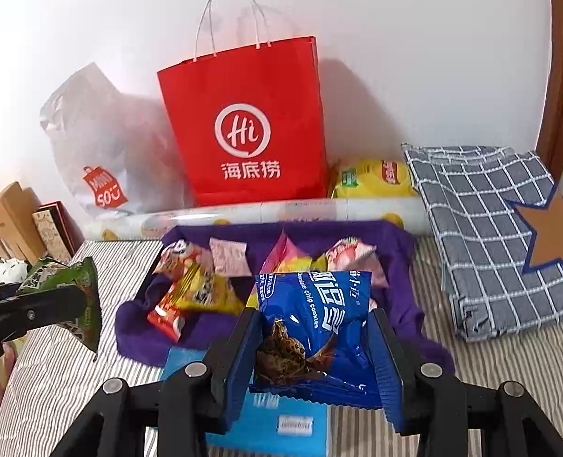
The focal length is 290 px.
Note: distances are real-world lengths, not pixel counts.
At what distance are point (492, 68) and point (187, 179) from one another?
60.0cm

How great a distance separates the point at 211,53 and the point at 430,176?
40.9cm

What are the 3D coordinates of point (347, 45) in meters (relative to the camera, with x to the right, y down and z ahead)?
(0.097, -0.299, 0.386)

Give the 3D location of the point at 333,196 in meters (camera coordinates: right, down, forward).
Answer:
(0.082, -0.050, 0.443)

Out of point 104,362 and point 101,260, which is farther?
point 101,260

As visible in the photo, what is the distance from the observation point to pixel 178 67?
1.106ft

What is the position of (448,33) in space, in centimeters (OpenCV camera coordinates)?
(26.2, -33.1, 33.0)

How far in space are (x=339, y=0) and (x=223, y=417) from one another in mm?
503

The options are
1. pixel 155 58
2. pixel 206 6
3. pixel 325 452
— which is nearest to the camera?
pixel 325 452

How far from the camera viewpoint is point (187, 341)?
309 millimetres

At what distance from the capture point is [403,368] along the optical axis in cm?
7.2

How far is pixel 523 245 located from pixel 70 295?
0.477m

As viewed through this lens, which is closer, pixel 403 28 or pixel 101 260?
pixel 403 28

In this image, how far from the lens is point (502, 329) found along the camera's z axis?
0.731 ft

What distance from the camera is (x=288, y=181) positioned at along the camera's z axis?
1.413 feet

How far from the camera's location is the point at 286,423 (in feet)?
0.583

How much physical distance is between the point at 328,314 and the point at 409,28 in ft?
1.531

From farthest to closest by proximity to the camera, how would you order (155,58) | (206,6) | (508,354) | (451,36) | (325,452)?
(155,58)
(206,6)
(451,36)
(508,354)
(325,452)

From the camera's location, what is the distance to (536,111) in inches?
14.17

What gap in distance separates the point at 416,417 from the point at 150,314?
1.119ft

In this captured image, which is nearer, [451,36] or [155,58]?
[451,36]

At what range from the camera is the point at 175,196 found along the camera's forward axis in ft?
1.629

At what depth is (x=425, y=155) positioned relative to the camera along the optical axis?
38.3 centimetres
